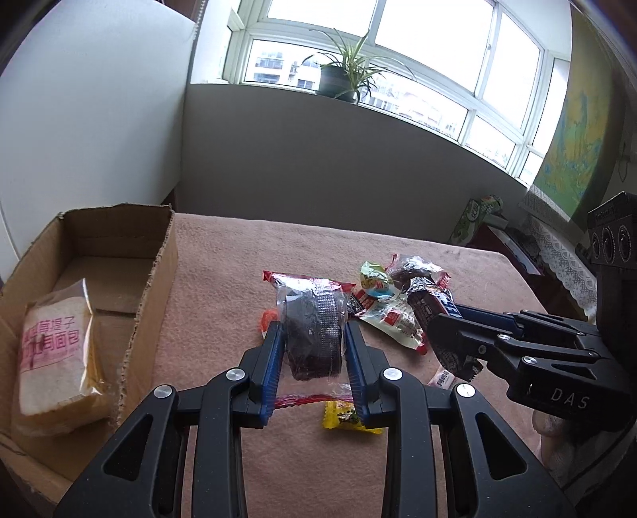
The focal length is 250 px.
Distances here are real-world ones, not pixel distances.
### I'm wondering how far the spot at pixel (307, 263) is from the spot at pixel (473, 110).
Approx. 189.3 centimetres

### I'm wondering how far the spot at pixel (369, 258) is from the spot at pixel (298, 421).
Approx. 23.4 centimetres

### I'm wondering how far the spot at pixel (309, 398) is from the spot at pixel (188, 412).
Approx. 6.3 centimetres

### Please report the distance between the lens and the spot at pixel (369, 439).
Approx. 14.7 centimetres

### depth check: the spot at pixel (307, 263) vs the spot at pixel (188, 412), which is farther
The spot at pixel (307, 263)

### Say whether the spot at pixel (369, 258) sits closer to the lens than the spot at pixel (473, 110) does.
Yes

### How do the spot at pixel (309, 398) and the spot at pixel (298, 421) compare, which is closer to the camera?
The spot at pixel (309, 398)

